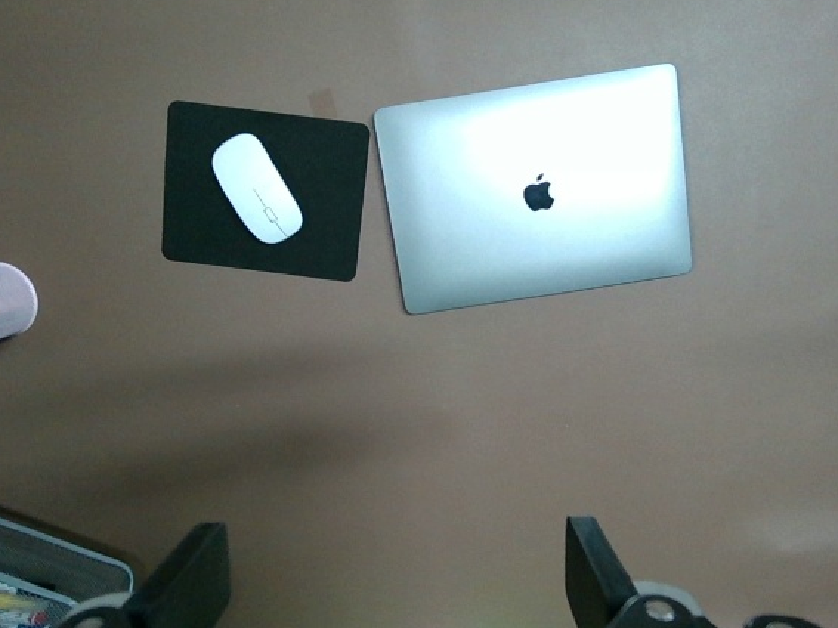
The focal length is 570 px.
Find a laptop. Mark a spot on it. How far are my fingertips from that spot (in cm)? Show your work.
Where the fingertips would meet: at (400, 531), depth: about 16.4 cm
Laptop: at (538, 189), depth: about 58.2 cm
Forward = object depth - fingertip depth = 58.2 - 16.4 = 41.8 cm
Right of the fingertips: about 11.4 cm
Down from the fingertips: about -19.0 cm
Straight-line distance = sqrt(forward^2 + right^2 + down^2) = sqrt(41.8^2 + 11.4^2 + (-19.0)^2) = 47.3 cm
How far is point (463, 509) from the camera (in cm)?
64.7
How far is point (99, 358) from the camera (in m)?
0.621
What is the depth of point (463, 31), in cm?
56.1
